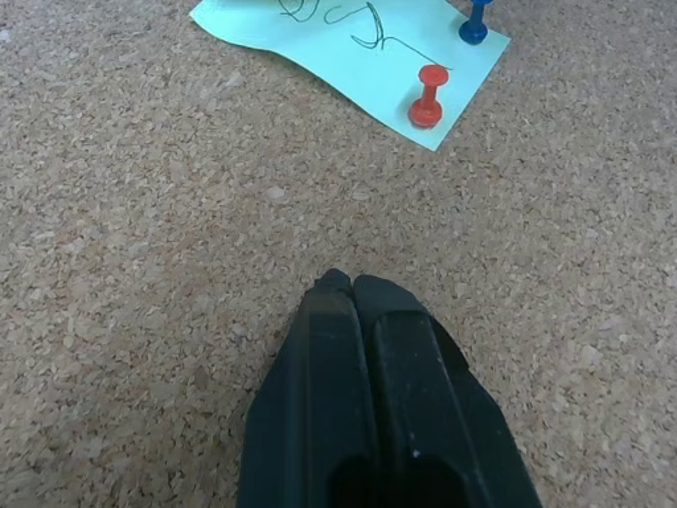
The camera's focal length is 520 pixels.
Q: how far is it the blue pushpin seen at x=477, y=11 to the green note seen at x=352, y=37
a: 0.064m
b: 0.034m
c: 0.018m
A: b: 0.034m
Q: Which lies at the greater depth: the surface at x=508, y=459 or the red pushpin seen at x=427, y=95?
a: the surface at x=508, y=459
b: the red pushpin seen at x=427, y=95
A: b: the red pushpin seen at x=427, y=95
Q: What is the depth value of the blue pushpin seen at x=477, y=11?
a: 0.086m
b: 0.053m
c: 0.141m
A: c: 0.141m
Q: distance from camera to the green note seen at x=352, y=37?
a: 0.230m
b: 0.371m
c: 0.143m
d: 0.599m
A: c: 0.143m
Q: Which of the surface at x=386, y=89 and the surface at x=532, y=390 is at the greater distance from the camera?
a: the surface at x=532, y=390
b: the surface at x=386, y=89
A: b: the surface at x=386, y=89
